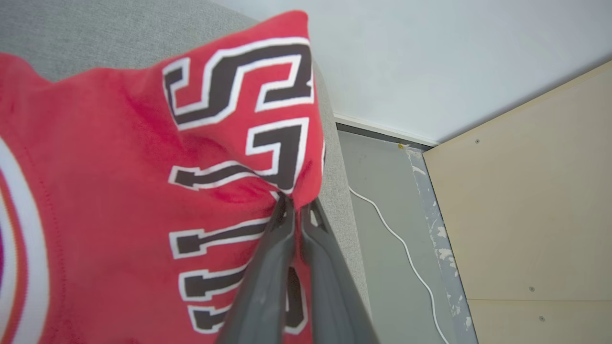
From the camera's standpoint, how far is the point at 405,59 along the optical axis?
0.528 meters

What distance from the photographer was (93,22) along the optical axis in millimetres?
179

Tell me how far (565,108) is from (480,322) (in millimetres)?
652

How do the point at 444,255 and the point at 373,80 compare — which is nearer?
the point at 373,80

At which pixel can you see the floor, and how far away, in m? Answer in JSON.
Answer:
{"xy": [383, 191], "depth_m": 0.802}

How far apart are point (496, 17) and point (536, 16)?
79 millimetres

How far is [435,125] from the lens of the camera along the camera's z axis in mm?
759

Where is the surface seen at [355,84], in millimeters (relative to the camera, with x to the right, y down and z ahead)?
(123, -262, 590)

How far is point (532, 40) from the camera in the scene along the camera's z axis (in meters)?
0.471

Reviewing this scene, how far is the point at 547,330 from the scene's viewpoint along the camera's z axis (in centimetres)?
54.3

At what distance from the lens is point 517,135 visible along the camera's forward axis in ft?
2.140

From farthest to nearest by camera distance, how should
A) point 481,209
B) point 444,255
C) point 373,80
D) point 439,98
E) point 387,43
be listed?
point 444,255, point 481,209, point 439,98, point 373,80, point 387,43

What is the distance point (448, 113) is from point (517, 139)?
200 mm

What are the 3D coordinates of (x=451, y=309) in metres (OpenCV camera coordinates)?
(0.469, 0.397, 0.741)

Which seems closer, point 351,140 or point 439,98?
point 439,98

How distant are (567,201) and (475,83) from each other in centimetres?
36.9

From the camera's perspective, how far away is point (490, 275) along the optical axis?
68.4 centimetres

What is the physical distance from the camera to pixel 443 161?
2.841 feet
